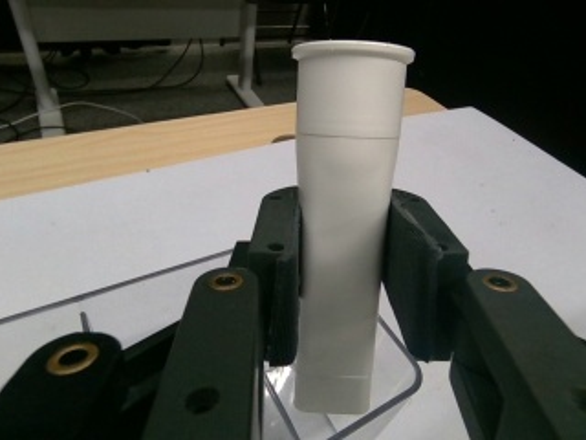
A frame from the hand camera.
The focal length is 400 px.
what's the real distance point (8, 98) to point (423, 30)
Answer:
1.421 m
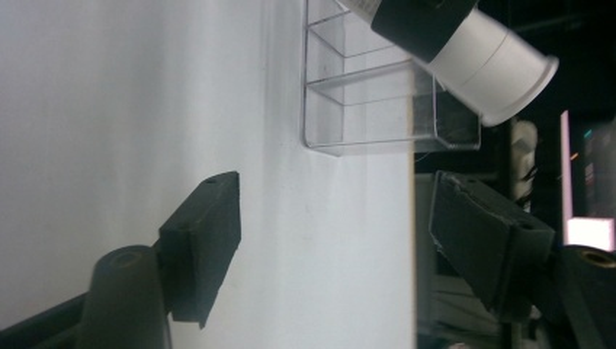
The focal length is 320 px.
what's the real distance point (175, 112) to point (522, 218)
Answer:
0.127 m
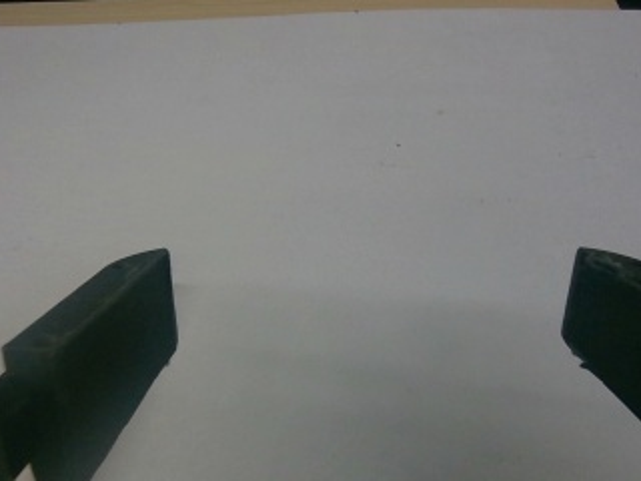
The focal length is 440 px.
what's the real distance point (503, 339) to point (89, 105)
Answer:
0.285 m
